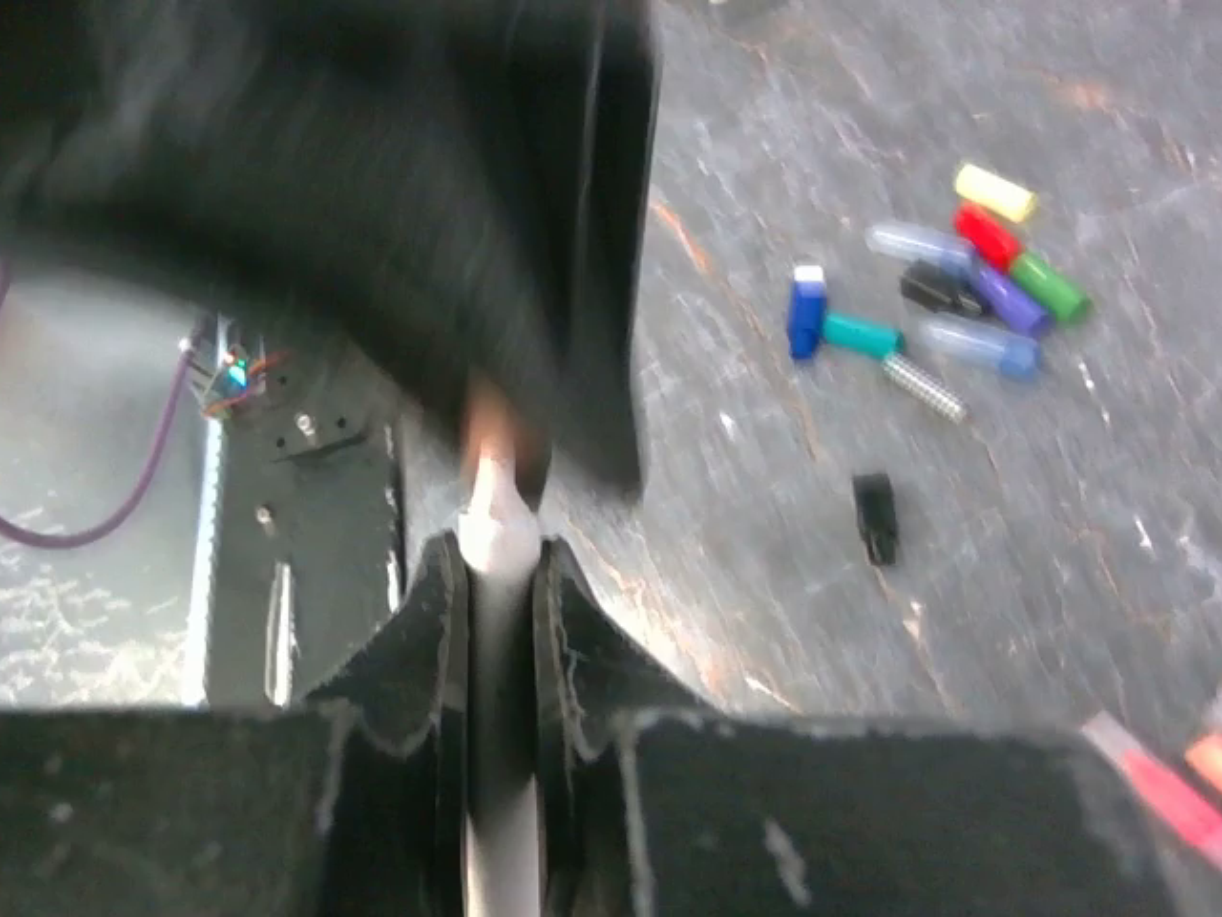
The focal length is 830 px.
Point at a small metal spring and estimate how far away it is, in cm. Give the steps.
Pixel: (905, 373)
Endpoints: (884, 359), (966, 415)
Apparent span = √((966 - 884)² + (415 - 359)²) = 99 px
Actual span ≈ 3.7 cm
Distance from the camera = focal length × actual span / apparent span = 830 × 3.7 / 99 = 31.0 cm
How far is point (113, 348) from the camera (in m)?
0.56
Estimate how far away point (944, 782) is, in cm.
3.3
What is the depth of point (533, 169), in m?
0.11
